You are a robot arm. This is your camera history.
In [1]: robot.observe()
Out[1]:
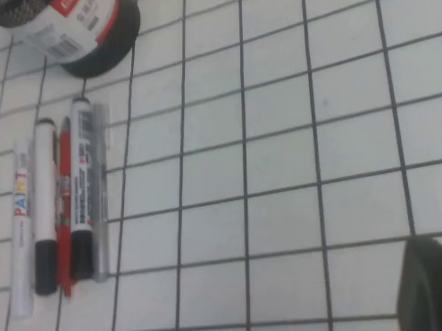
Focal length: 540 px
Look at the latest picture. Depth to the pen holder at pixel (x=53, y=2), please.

382 mm

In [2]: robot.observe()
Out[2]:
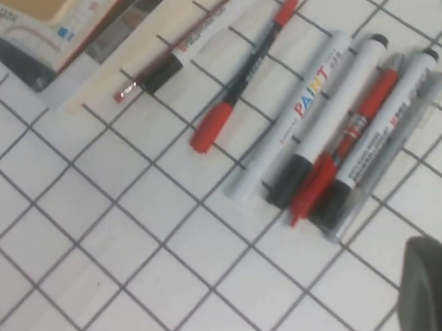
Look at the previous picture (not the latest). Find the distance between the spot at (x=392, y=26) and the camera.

332 mm

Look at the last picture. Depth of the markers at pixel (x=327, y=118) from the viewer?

373 mm

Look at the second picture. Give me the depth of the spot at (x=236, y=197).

371 mm

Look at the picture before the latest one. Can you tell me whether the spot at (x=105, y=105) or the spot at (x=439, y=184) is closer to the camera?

The spot at (x=439, y=184)

